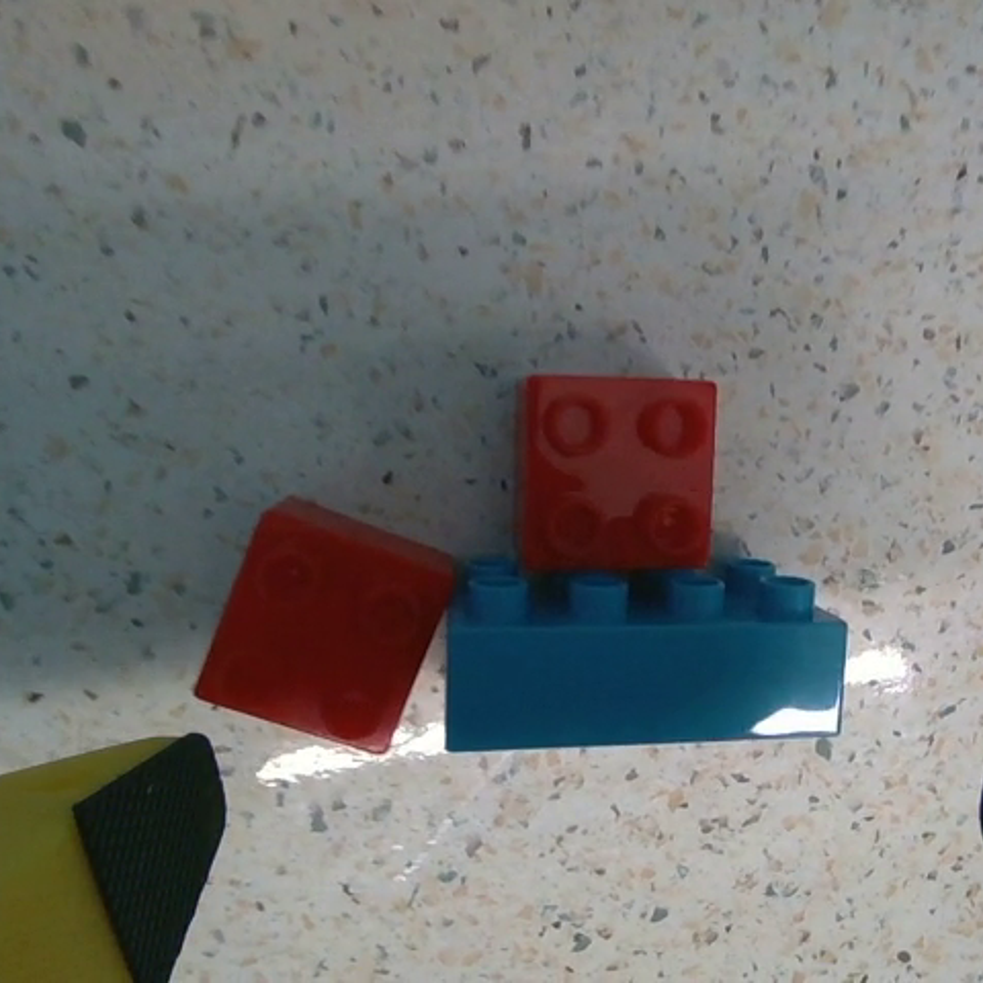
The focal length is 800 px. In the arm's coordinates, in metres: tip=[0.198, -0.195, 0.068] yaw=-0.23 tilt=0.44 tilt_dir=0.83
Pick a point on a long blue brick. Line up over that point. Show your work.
Long blue brick: at (644, 658)
Going straight down, the gripper lands at: (562, 700)
Gap right in the picture ~ 0.013 m
Gap up in the picture ~ 0.006 m
Picture right, in the arm's axes = (cos(yaw), sin(yaw)) = (cos(-0.23), sin(-0.23)) = (0.974, -0.228)
Picture up, in the arm's axes = (-sin(yaw), cos(yaw)) = (0.228, 0.974)
Move = gap right * picture right + gap up * picture up = 0.013 * (0.974, -0.228) + 0.006 * (0.228, 0.974) = (0.014, 0.003) m
New position = tip + move = (0.198, -0.195) + (0.014, 0.003) = (0.212, -0.192) m
Length of the move = sqrt(0.014**2 + 0.003**2) = 0.014 m
Lined up already (within 0.02 m)? 0.014 < 0.02, so yes
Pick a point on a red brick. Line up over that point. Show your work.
Red brick: at (619, 469)
Going straight down, the gripper lands at: (562, 700)
Gap right in the picture ~ 0.012 m
Gap up in the picture ~ 0.034 m
Picture right, in the arm's axes = (cos(yaw), sin(yaw)) = (cos(-0.23), sin(-0.23)) = (0.974, -0.228)
Picture up, in the arm's axes = (-sin(yaw), cos(yaw)) = (0.228, 0.974)
Move = gap right * picture right + gap up * picture up = 0.012 * (0.974, -0.228) + 0.034 * (0.228, 0.974) = (0.019, 0.030) m
New position = tip + move = (0.198, -0.195) + (0.019, 0.030) = (0.217, -0.165) m
Length of the move = sqrt(0.019**2 + 0.030**2) = 0.036 m
Lined up already (within 0.02 m)? 0.036 >= 0.02, so no
